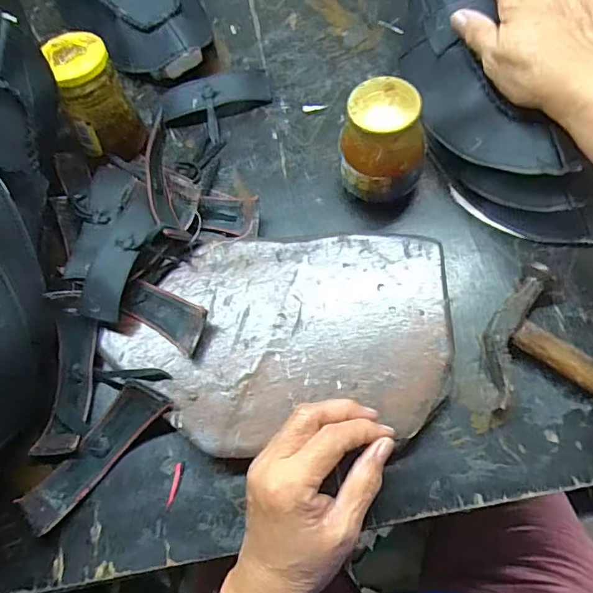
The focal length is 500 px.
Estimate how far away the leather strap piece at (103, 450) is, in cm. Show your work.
Edges: (153, 390), (28, 522)
True size ~ 13.3 cm
Apparent size = sqrt((153 - 28)**2 + (522 - 390)**2) = 182 px
Depth = focal length * true size / apparent size = 500 * 13.3 / 182 = 36.5 cm
